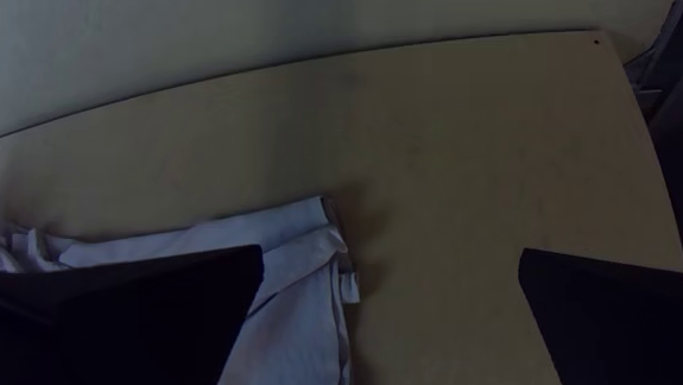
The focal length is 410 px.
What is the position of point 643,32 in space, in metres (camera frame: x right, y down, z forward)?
(0.394, -0.206, 0.399)

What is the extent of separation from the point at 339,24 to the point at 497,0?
0.594 ft

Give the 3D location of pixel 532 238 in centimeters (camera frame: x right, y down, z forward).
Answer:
(17.0, 4.4, 33.7)

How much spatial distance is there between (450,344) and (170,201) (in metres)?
0.335

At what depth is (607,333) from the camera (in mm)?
62

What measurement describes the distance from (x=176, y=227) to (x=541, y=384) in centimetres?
39.7

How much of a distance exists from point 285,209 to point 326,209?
43 mm

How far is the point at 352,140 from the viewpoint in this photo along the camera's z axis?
41.7 centimetres

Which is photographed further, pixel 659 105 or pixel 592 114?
pixel 659 105

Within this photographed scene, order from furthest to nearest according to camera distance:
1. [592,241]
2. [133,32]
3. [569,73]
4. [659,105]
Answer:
[659,105]
[133,32]
[569,73]
[592,241]

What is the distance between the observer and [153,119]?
1.649 ft

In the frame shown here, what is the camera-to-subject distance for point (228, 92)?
48.4 cm

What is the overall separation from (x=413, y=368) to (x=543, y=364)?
0.367ft

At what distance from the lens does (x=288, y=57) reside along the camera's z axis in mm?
490

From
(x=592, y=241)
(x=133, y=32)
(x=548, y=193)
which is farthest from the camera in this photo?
(x=133, y=32)

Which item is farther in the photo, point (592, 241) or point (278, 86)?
point (278, 86)

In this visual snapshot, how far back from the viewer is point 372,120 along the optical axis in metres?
0.420

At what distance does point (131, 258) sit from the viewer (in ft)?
1.396

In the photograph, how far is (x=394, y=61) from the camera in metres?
0.441

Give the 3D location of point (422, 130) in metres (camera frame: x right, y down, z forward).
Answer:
(0.081, -0.063, 0.402)

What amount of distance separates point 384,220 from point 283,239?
100 millimetres

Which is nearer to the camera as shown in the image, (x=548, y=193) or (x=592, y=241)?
(x=592, y=241)

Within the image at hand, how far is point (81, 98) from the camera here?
0.564m
